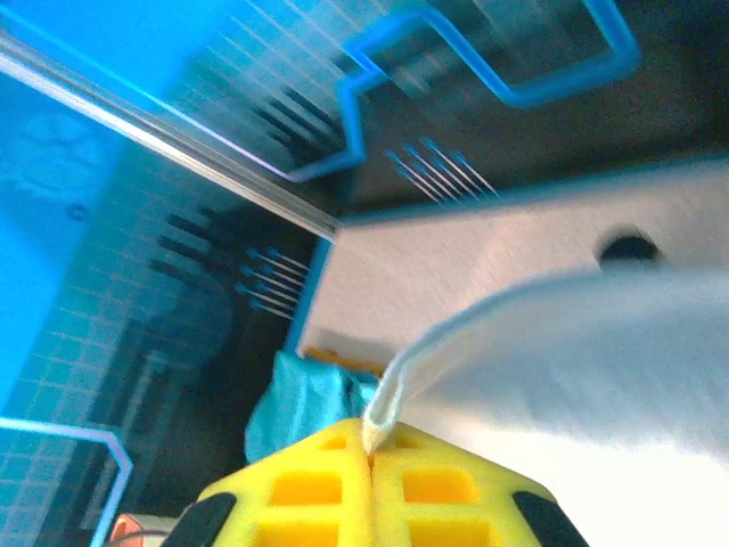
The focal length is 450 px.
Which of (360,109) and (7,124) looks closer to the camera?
(360,109)

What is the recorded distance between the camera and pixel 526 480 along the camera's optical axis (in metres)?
0.066

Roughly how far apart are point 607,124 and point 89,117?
0.754 meters

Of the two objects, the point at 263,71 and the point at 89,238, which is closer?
the point at 263,71

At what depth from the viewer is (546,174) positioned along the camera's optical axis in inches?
22.03

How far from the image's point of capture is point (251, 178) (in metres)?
0.853

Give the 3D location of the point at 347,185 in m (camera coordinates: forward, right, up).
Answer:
(0.775, -0.032, 0.161)

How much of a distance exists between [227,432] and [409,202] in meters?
0.550

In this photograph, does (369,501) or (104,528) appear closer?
(369,501)

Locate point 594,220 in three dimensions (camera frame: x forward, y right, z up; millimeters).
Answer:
(502, 258, 65)

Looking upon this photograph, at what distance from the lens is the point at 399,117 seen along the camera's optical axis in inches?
21.40

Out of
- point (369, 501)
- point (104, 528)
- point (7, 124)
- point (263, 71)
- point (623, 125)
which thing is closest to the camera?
point (369, 501)

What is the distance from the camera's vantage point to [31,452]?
2.185 feet

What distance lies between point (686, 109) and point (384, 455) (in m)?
0.466

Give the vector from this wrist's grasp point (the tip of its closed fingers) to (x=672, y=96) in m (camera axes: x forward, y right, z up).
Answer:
(0.293, 0.267, 0.194)

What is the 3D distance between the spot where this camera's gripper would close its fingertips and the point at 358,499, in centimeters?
3.2

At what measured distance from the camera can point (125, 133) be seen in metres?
0.744

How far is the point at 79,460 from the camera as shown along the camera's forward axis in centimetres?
70.3

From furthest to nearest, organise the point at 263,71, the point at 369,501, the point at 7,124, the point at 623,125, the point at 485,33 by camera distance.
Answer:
the point at 7,124 > the point at 263,71 > the point at 623,125 > the point at 485,33 > the point at 369,501

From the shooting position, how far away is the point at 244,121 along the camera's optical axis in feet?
2.205

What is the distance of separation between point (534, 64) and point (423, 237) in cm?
34.3

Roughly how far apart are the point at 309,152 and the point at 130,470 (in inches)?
24.00

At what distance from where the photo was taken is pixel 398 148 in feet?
2.011

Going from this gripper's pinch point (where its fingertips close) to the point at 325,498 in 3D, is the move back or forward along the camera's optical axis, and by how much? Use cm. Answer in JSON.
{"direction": "back", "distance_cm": 2.1}

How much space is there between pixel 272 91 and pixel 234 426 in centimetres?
61.3

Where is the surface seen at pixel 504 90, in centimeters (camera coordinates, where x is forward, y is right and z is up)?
(44.5, 13.8, 18.8)

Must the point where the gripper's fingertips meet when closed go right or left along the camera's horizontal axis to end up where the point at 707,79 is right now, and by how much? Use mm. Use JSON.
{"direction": "right", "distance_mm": 277}
